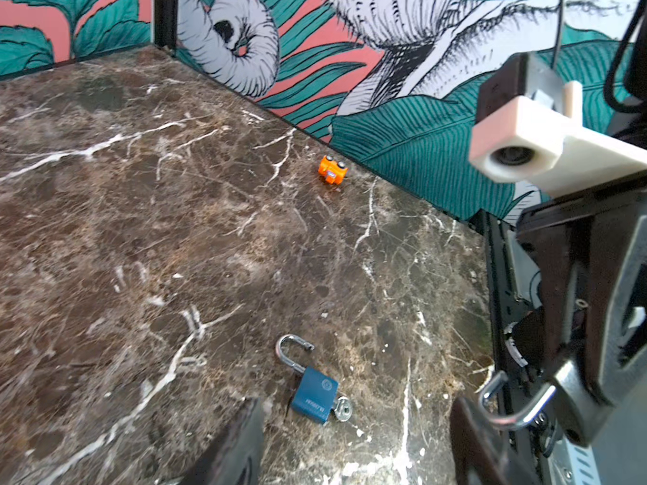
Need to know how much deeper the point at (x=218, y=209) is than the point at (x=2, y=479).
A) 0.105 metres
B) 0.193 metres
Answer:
B
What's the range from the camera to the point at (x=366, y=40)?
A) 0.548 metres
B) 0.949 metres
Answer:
A
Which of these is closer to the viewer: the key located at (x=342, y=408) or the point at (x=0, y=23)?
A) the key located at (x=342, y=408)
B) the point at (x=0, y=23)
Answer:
A
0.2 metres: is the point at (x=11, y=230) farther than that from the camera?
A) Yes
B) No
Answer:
A
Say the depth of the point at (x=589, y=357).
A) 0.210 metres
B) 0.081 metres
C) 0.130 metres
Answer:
C
